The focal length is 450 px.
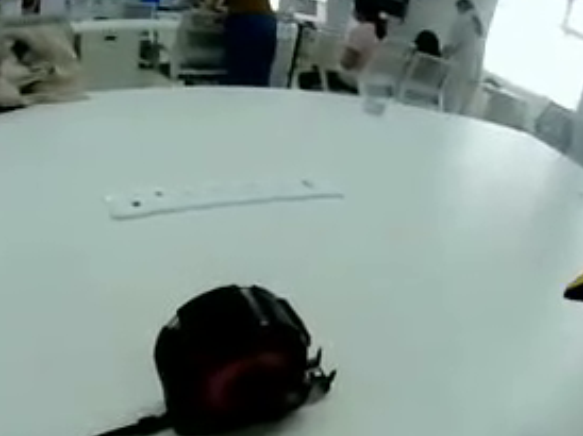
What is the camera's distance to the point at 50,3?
14.965 feet

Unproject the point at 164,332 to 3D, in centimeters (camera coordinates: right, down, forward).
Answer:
(-7.0, 6.2, 23.5)

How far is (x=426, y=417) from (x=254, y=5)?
9.954ft

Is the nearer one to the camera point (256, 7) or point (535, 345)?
point (535, 345)

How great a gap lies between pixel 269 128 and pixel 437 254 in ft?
1.396

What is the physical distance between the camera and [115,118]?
2.489ft

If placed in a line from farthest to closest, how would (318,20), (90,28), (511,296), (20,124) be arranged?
(318,20), (90,28), (20,124), (511,296)

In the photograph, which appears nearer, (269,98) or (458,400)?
(458,400)

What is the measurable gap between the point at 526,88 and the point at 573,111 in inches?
25.97

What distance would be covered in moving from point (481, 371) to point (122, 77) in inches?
124.19

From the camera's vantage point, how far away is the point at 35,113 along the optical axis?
2.504 ft

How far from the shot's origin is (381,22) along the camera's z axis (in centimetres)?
311.4

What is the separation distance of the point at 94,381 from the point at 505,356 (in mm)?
350

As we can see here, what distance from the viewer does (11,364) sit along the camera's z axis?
25.6 centimetres

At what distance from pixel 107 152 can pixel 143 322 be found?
0.374m

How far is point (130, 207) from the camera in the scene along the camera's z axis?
47.1 centimetres

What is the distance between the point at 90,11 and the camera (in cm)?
480.0

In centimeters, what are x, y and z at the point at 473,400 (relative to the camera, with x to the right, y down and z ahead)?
(14.7, 13.5, 31.3)

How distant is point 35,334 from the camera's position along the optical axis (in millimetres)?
284

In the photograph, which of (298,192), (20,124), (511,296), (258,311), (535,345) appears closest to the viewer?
(258,311)

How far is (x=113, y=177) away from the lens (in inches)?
21.10

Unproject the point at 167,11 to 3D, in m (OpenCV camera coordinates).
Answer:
(-1.461, -2.702, 5.154)
